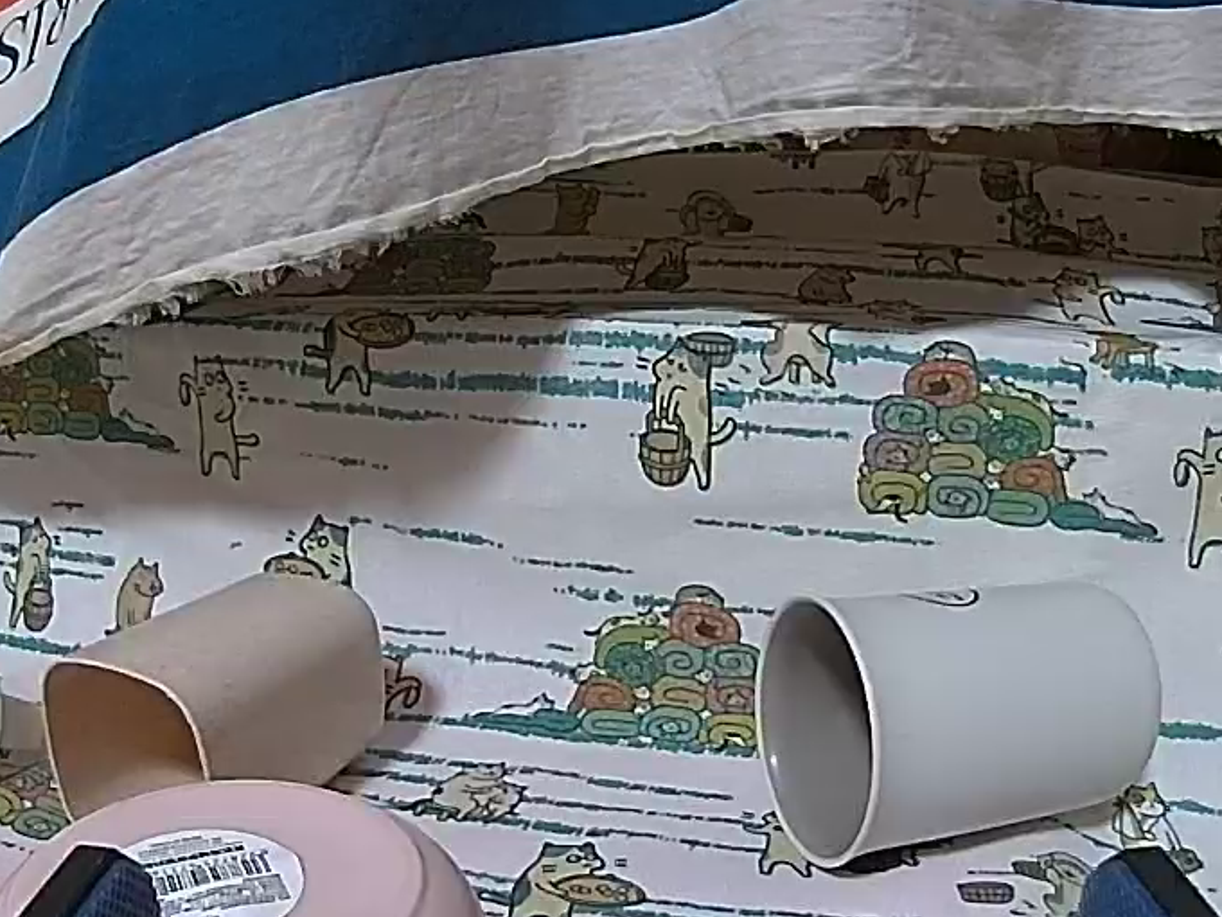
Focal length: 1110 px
To set a cup down as far from the white cup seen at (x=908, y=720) as possible, which side of the image should it go on, left or right?
left
If air were blown at the white cup from the photo's middle outward, which way would the white cup be pushed, right or left?
right
